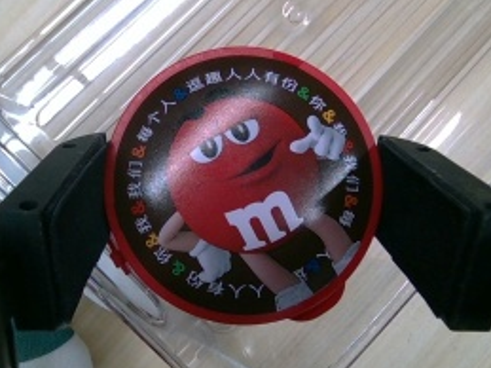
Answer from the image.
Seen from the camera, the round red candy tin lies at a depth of 8.5 centimeters.
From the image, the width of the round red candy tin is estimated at 5.8 centimeters.
